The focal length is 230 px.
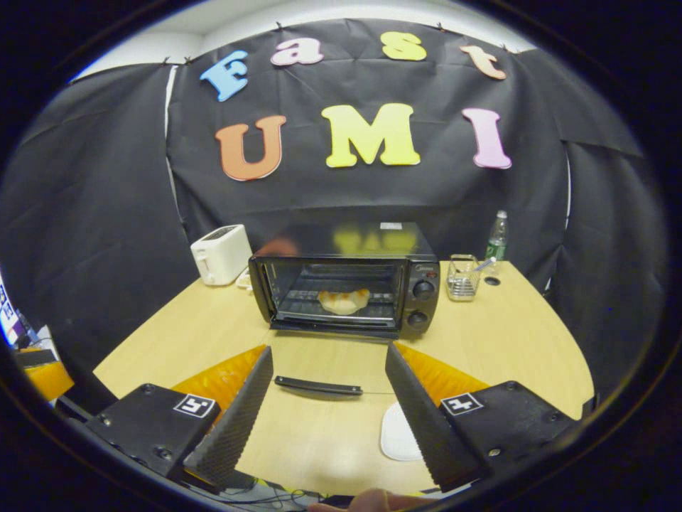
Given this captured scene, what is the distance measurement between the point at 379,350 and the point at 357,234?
0.28 m

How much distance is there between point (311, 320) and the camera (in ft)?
1.48

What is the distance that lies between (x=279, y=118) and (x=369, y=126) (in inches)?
14.34

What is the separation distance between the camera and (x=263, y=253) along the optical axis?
431 millimetres

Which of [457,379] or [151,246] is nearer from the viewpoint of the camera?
[457,379]

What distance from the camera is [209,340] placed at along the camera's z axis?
0.43m

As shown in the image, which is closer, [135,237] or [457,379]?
[457,379]

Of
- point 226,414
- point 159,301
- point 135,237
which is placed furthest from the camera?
point 159,301

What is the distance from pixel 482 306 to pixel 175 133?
1307 millimetres

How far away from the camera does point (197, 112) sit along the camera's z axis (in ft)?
2.11

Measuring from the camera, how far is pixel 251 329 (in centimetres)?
47.8

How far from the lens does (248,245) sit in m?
0.81

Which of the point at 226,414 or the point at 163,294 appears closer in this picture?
the point at 226,414

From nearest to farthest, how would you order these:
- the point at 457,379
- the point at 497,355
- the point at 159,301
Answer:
the point at 457,379
the point at 497,355
the point at 159,301

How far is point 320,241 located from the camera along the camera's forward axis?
1.565 feet

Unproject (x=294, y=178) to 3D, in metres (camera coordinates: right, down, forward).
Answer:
(-0.179, -0.346, 0.840)

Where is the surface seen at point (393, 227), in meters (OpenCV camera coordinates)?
(0.131, -0.078, 0.549)

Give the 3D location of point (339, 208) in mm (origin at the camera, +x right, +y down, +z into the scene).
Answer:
(-3, -210, 865)

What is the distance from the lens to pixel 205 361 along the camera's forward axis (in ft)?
1.21

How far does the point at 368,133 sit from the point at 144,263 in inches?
43.84

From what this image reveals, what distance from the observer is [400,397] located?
0.10 m

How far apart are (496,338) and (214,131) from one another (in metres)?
1.23
